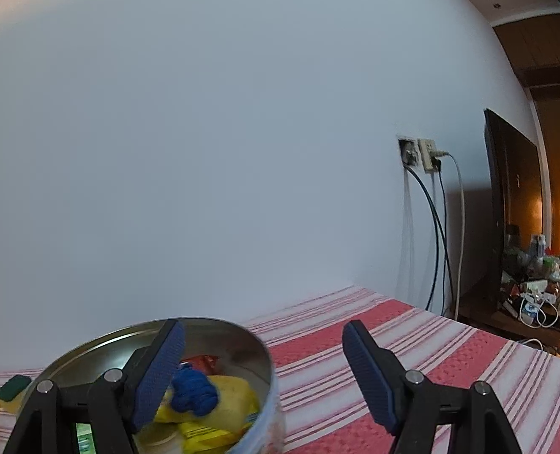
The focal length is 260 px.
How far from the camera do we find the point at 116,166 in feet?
1.07

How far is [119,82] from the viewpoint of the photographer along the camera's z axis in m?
0.31

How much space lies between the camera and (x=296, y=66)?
442 mm

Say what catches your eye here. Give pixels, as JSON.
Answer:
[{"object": "dark screen", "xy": [513, 200]}, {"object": "sponges", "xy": [12, 388]}, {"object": "cluttered side table", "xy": [539, 297]}, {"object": "tin", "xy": [268, 403]}]

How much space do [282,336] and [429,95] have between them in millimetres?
787

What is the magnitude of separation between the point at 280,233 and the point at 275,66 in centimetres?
31.6

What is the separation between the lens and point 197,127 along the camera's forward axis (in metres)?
0.37

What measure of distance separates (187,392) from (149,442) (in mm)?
89

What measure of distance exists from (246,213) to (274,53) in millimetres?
318

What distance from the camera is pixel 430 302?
2.141 feet

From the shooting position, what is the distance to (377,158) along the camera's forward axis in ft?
1.76

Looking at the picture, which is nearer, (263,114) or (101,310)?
(101,310)

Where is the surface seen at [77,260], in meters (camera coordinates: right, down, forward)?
(-0.305, 0.044, 0.304)

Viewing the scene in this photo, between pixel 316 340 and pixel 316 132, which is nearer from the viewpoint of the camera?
pixel 316 340

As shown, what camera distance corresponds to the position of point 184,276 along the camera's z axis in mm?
378

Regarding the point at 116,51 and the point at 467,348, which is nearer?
the point at 467,348

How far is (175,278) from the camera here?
37.2cm

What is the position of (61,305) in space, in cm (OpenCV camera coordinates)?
(-34.4, 11.6, 28.9)
